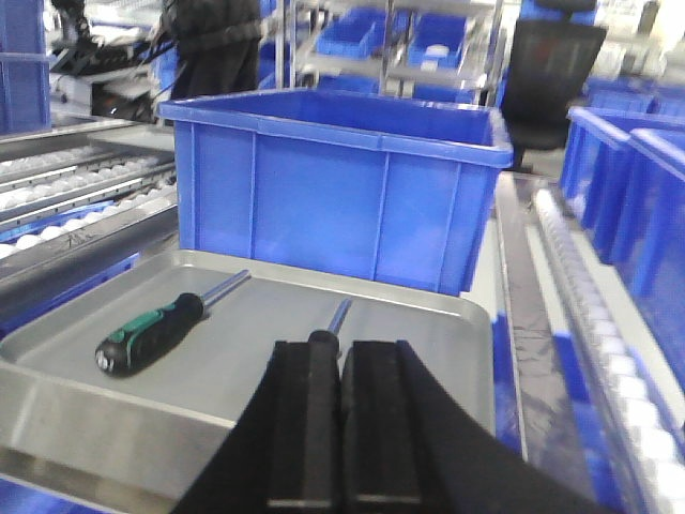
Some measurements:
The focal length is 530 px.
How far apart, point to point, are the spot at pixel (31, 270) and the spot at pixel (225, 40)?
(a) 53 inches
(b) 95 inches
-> a
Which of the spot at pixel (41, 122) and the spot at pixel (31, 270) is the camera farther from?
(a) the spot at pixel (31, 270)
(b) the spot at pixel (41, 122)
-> b
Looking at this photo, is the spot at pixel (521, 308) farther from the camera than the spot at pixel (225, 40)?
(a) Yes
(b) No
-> b
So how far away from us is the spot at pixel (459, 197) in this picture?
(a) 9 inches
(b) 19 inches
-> b
